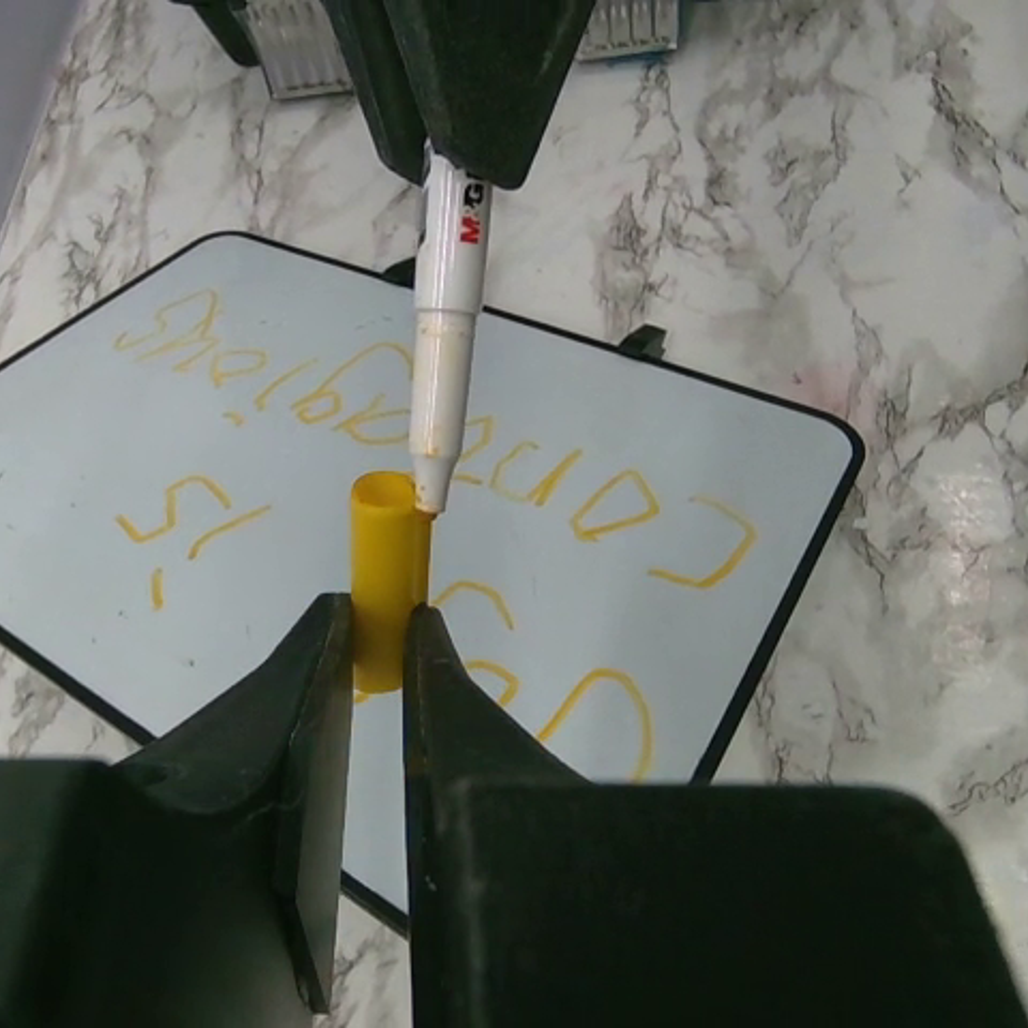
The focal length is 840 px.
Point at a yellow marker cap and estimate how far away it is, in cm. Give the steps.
Location: (386, 568)
Endpoints: (352, 586), (425, 586)
Span in pixels = 425 - 352 = 73 px
Real span ≈ 1.2 cm
Distance from the camera = focal length × real span / span in pixels = 840 × 1.2 / 73 = 13.8 cm
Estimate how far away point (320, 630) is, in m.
0.126
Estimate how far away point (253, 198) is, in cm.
60.0
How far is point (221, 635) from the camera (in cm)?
32.9
